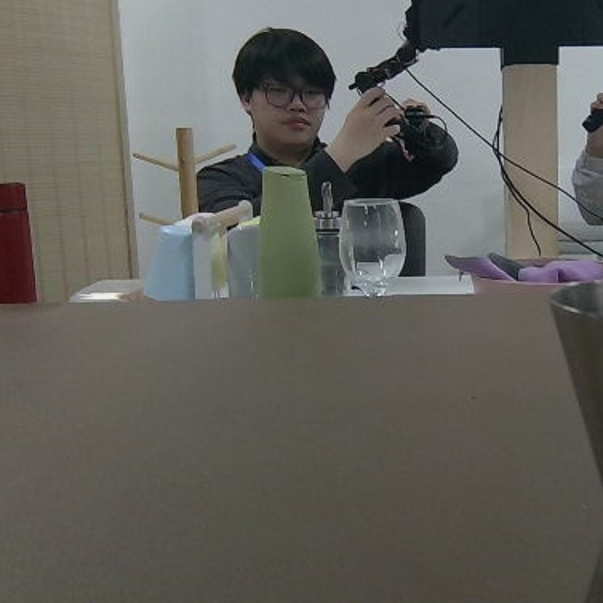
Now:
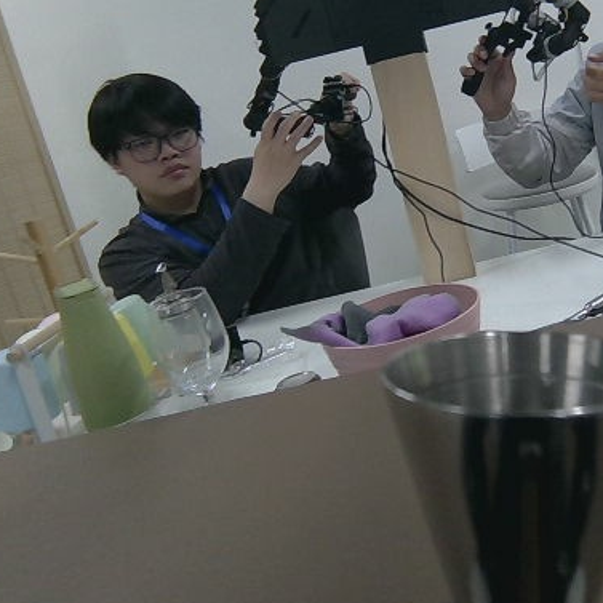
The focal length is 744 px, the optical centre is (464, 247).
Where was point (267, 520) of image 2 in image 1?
[541, 357]
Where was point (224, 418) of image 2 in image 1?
[429, 302]
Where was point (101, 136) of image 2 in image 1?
[247, 73]
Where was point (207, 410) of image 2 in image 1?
[402, 297]
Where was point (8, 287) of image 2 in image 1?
[56, 217]
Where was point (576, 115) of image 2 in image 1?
out of view
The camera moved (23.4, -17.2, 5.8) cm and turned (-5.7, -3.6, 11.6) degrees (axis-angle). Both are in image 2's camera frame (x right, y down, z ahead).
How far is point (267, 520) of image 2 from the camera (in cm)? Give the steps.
Match in image 1: (541, 357)
Lens distortion: small
Corrected for the turn = (541, 357) rotated by (5.7, 3.6, -11.6) degrees = (601, 261)
Parallax in x = 601 - 267 = 334 px
Pixels from centre = 601 - 464 = 137 px
Depth = (focal length * move right - pixels from centre * move ahead) / parallax = (744 * 23.4 - 137 * 5.8) / 334 = (17409.6 - 794.6) / 334 = 16615 / 334 = 49.7 cm
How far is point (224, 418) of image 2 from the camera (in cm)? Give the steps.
Match in image 1: (429, 302)
Lens distortion: small
Corrected for the turn = (429, 302) rotated by (5.7, 3.6, -11.6) degrees = (480, 230)
Parallax in x = 480 - 224 = 256 px
Pixels from centre = 480 - 464 = 16 px
Depth = (focal length * move right - pixels from centre * move ahead) / parallax = (744 * 23.4 - 16 * 5.8) / 256 = (17409.6 - 92.8) / 256 = 17316.8 / 256 = 67.6 cm
